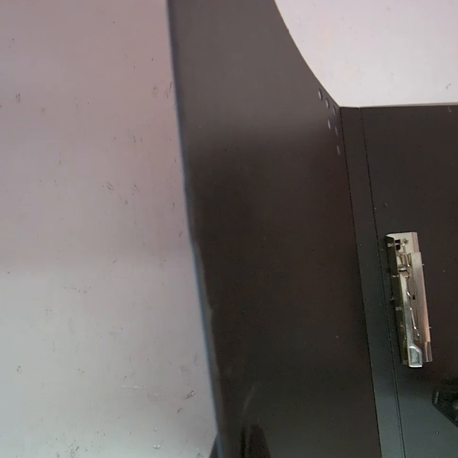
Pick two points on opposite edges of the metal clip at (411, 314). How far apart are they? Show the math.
True size ≈ 10.0 cm
Edges: (401, 233), (418, 366)
Size in the image = √((418 − 401)² + (366 − 233)²) = 134 px
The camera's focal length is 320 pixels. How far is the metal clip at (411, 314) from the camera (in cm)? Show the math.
Depth = focal length × true size ÷ size in the image = 320 × 10.0 ÷ 134 = 23.9 cm
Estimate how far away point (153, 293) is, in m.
0.23
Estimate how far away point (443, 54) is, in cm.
29.5
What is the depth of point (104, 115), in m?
0.23
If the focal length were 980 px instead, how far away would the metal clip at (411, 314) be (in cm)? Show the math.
Depth = focal length × true size ÷ size in the image = 980 × 10.0 ÷ 134 = 73.1 cm
